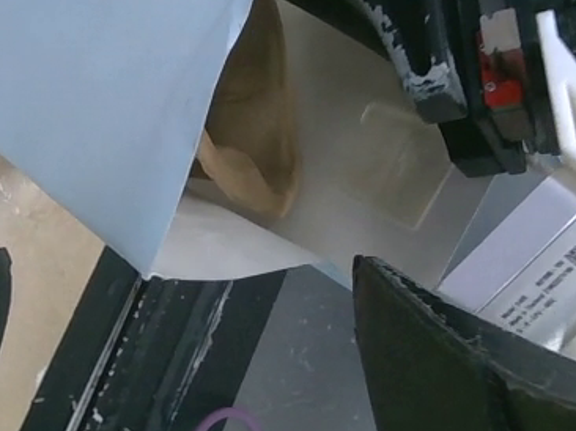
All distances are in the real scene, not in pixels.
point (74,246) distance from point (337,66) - 23.4 cm
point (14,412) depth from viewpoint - 37.5 cm
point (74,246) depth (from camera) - 38.9 cm
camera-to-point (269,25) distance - 24.0 cm
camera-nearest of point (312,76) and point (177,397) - point (312,76)
